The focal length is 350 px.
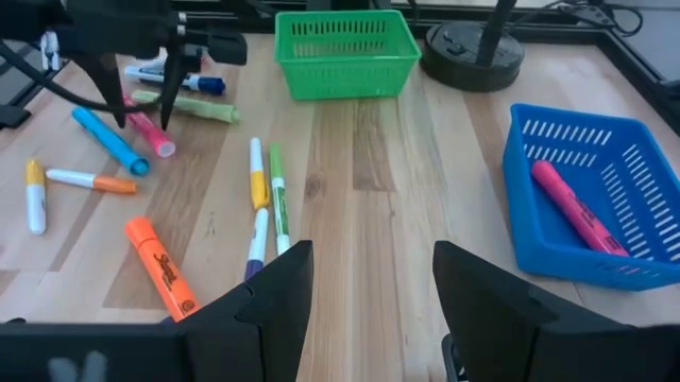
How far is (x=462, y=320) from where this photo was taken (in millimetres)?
86

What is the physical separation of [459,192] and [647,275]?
141 millimetres

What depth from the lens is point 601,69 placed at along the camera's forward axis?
457 millimetres

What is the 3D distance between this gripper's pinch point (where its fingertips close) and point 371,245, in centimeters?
17.1

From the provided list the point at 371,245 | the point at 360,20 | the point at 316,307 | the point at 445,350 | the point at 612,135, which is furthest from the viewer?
the point at 360,20

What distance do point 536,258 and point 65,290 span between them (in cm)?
33.7

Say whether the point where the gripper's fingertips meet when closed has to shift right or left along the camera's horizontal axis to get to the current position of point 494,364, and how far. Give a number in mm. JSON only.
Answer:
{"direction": "right", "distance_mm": 22}

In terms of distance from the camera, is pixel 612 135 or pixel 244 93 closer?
pixel 612 135

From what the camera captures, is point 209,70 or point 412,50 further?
point 209,70

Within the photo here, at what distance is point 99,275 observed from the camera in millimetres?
254

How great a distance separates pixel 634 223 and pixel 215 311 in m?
0.340

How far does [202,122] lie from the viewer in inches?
14.48

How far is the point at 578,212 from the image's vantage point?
0.283 m

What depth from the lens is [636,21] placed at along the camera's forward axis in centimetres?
53.1

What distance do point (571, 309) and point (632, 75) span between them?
527mm

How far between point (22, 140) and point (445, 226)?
0.418m

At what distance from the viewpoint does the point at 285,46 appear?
410 millimetres

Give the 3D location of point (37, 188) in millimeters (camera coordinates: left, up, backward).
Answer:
(259, 3, -292)

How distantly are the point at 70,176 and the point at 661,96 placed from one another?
2.058 feet

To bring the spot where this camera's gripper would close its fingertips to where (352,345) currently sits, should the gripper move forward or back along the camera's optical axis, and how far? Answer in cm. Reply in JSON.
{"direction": "forward", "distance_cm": 11.9}

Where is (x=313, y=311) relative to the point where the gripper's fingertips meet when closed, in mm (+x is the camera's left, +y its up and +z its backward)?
(29, -65, -133)

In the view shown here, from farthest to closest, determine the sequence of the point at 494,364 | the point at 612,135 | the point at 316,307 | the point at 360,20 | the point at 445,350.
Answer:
the point at 360,20
the point at 612,135
the point at 316,307
the point at 445,350
the point at 494,364

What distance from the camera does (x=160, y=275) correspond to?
23.9cm

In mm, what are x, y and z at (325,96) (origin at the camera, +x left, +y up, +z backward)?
(17, 110, -393)

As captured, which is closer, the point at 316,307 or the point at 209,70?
the point at 316,307

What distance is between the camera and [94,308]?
0.239m

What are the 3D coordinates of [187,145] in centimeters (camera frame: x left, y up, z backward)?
(15.3, 4.7, -34.5)
